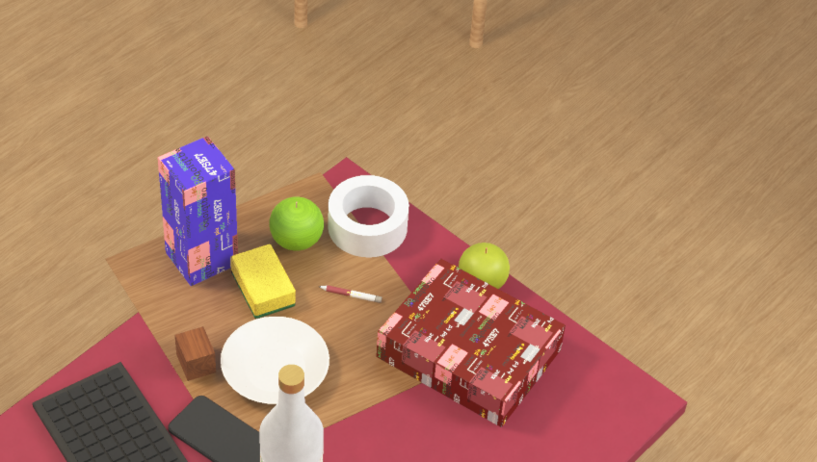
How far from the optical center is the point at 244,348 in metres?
2.413

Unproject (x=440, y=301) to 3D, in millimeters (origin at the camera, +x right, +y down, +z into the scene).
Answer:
(44, 96, 2419)

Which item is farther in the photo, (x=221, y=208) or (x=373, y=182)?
(x=373, y=182)

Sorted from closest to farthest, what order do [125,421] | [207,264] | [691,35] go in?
[125,421], [207,264], [691,35]

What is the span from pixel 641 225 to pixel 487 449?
1.257m

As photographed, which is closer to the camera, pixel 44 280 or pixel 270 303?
pixel 270 303

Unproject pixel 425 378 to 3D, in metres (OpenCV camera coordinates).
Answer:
(0.023, 0.199, 2.390)

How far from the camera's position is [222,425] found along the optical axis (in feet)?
7.646

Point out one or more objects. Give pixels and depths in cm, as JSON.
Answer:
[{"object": "bottle", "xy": [291, 423], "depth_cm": 207.3}, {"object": "sponge", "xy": [262, 281], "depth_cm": 245.6}]

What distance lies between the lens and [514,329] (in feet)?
7.856

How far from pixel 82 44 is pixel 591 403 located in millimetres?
1771

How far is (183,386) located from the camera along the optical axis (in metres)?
2.380

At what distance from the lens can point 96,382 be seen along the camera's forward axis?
2356mm

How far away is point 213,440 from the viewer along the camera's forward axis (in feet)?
7.596

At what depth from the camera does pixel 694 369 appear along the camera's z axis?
10.770ft

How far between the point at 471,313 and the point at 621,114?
139.1cm

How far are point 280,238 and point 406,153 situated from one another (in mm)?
1126

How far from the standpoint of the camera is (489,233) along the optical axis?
11.396 ft
